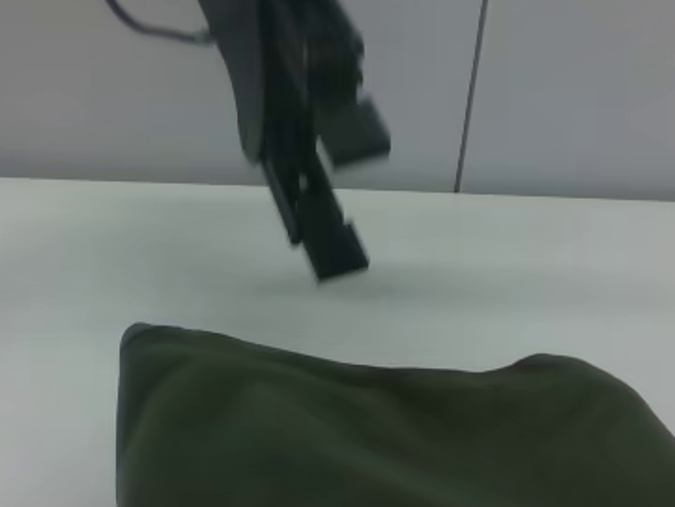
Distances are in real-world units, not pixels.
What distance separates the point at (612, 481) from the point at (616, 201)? In the real scene, the point at (612, 481) and the point at (616, 201) are separated by 409 millimeters, point to point.
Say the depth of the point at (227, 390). The point at (227, 390) is at a depth of 429 millimeters.
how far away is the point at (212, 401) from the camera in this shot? The point at (212, 401) has a depth from the camera of 422 millimeters.
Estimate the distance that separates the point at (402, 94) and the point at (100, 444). The distance separating the point at (402, 94) and the point at (100, 444) is roughly 407 millimeters.
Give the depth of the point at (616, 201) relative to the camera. The distance between the camera and the point at (616, 201) comes out to 809 millimeters.
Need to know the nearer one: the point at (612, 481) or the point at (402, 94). Of the point at (612, 481) and the point at (402, 94), the shallower in depth is the point at (612, 481).
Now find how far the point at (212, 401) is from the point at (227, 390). The vector from the point at (227, 390) to the point at (212, 401) has a length of 9 millimeters.
